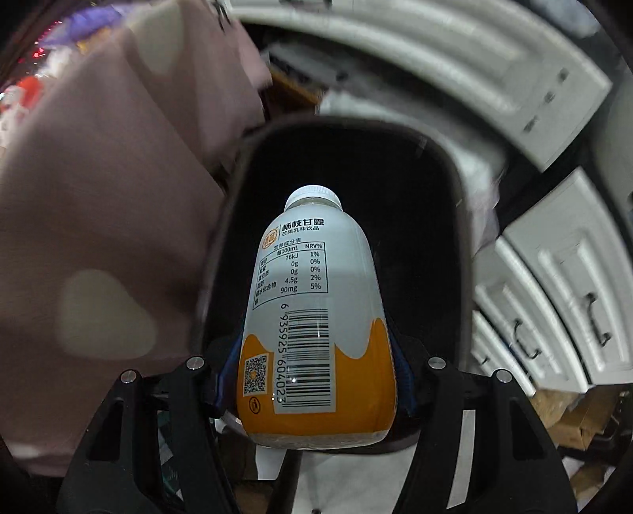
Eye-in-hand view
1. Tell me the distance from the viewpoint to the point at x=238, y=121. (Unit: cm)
19.8 cm.
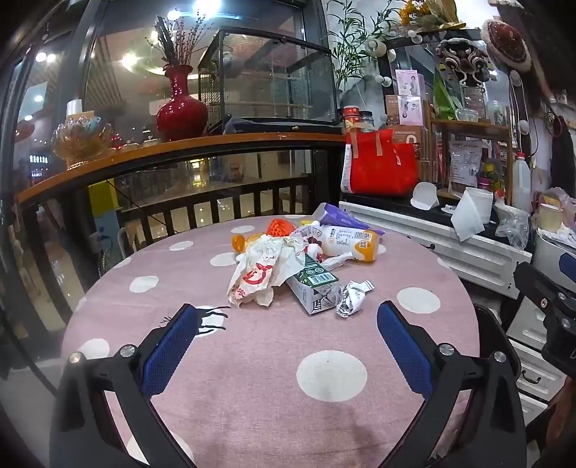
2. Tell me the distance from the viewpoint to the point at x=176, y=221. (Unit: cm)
113.3 cm.
